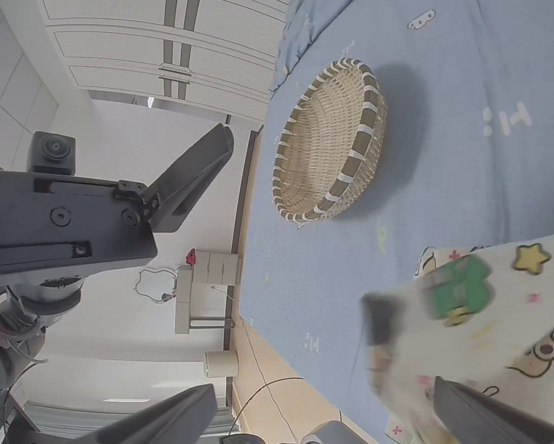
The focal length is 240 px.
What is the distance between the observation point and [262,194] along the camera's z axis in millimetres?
845

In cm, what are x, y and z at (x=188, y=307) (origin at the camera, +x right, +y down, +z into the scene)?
(-111.9, 101.1, 281.3)

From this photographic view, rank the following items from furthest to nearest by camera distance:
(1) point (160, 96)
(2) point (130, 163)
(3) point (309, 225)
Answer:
(2) point (130, 163), (1) point (160, 96), (3) point (309, 225)

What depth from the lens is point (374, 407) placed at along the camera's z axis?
0.22 m

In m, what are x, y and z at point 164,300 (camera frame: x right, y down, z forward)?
(-1.476, 0.946, 2.890)

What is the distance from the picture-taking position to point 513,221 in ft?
0.46

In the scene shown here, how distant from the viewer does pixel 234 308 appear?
10.124 ft

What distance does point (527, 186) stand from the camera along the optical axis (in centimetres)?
13.3

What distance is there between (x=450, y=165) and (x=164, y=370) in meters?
3.78

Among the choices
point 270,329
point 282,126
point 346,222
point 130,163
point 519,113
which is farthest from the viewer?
point 130,163

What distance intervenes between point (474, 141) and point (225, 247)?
3.10 metres

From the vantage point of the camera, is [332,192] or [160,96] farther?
[160,96]

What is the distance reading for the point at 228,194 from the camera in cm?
315.1

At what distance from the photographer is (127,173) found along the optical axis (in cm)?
275.3

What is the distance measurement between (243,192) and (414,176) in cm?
305.1

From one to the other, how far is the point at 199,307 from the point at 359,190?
10.286 ft

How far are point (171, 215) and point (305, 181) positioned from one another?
1.213 ft

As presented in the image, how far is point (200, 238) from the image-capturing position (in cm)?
304.3

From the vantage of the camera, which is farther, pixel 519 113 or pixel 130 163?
pixel 130 163

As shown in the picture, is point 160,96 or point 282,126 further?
point 160,96

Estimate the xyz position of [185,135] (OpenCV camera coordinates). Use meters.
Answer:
(-1.133, -1.073, 2.929)

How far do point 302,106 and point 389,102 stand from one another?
0.19 m

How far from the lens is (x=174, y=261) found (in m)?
2.96
